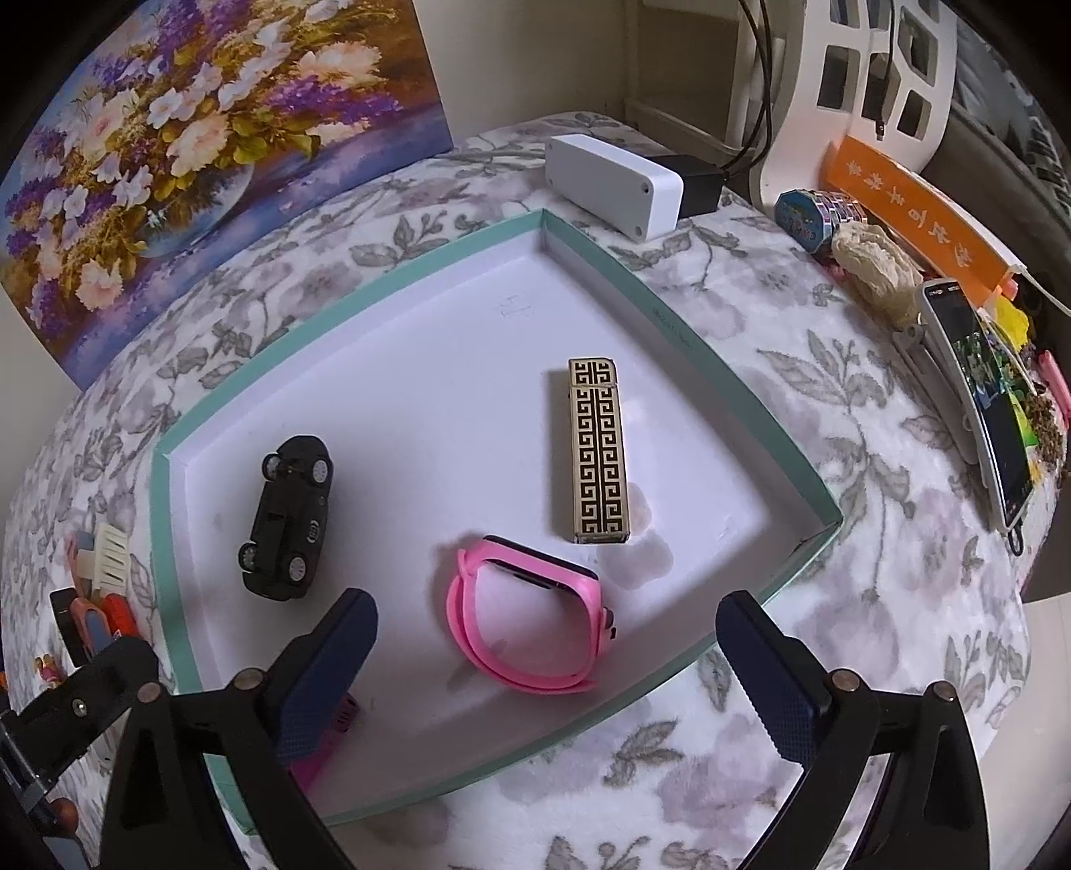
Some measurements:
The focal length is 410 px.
Query: To reach the overturned black toy car, does the gold-and-black patterned lighter near 598,449 need to go left or right, judging by the image?
Result: Left.
Query: Is the gold-and-black patterned lighter near 598,449 less broad than 10 millimeters? Reply YES or NO.
Result: NO.
Query: If the robot picked up the overturned black toy car, would it need to carry it left or right to reach the pink watch?
Result: Right.
Query: Going by the photo, to move the magenta lighter near 314,769 to where the gold-and-black patterned lighter near 598,449 is, would you go right or left?
Result: Right.
